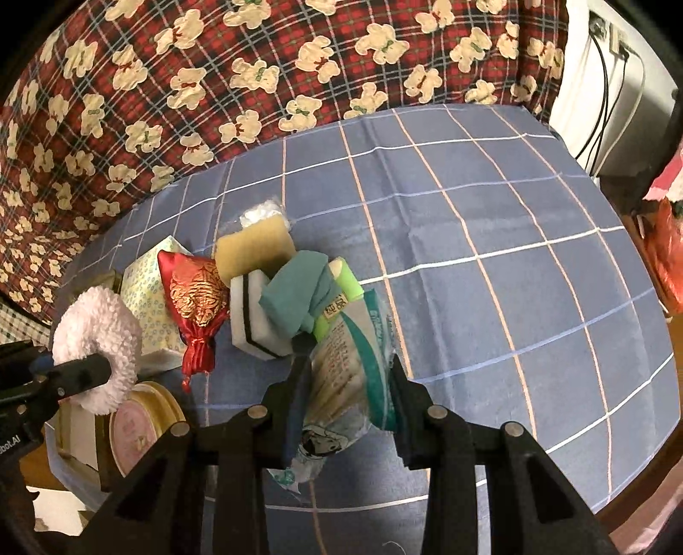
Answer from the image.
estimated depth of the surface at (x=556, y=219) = 213 millimeters
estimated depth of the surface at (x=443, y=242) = 228 millimeters
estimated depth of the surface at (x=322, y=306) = 191 millimeters
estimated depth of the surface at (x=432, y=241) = 231 millimeters
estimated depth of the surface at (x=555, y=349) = 166 millimeters
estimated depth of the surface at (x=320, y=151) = 323 millimeters
